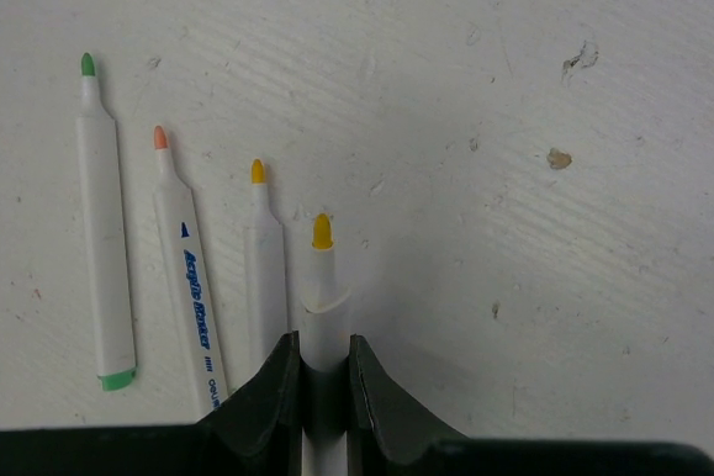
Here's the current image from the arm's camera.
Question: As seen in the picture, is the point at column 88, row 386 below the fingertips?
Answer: Yes.

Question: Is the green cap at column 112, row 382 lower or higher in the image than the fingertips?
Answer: In the image, the green cap at column 112, row 382 appears lower than the fingertips.

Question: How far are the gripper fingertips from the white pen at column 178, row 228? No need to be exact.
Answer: 5 centimeters, roughly.

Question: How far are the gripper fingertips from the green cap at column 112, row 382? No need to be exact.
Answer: 8 centimeters, roughly.

